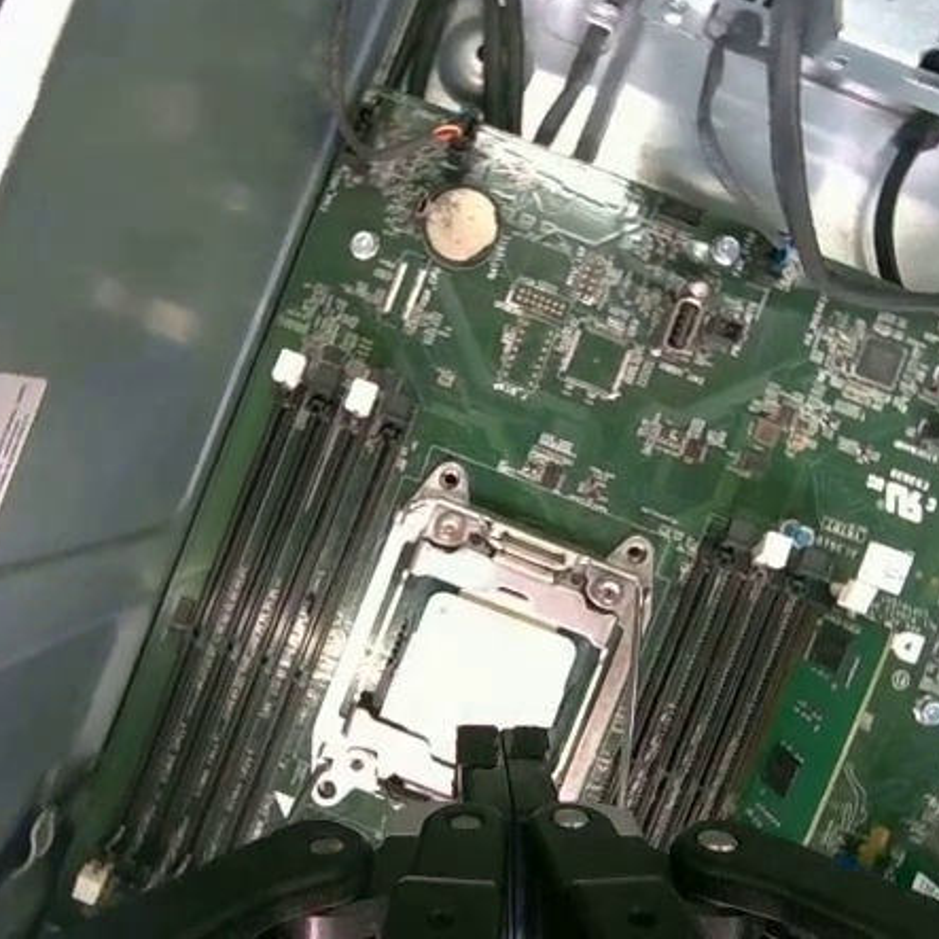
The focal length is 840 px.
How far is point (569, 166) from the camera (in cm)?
23.5
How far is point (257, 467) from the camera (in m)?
0.232
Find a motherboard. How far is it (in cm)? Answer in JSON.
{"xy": [569, 473], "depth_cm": 23.5}
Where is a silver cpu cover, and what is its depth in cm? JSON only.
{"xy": [488, 622], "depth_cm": 22.7}
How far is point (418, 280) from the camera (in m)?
0.236
